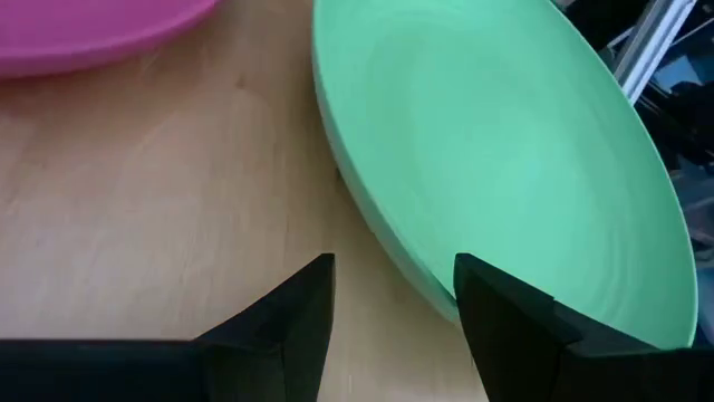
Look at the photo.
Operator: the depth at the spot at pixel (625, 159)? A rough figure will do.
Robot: 22 cm
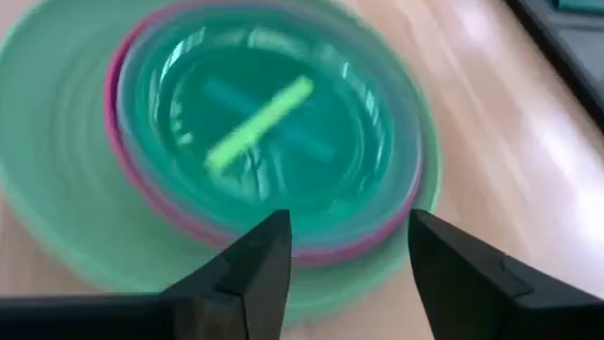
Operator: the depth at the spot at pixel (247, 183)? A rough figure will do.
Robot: 19 cm
